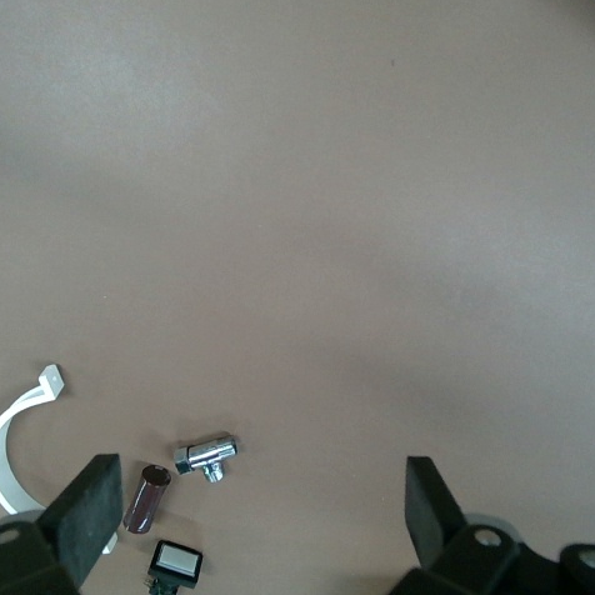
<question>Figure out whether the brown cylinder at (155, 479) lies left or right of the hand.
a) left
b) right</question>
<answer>a</answer>
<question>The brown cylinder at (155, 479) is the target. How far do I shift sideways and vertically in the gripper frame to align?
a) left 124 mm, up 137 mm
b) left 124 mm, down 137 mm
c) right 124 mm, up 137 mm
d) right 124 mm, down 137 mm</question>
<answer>b</answer>
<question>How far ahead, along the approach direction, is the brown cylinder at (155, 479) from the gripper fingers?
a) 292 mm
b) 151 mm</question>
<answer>a</answer>
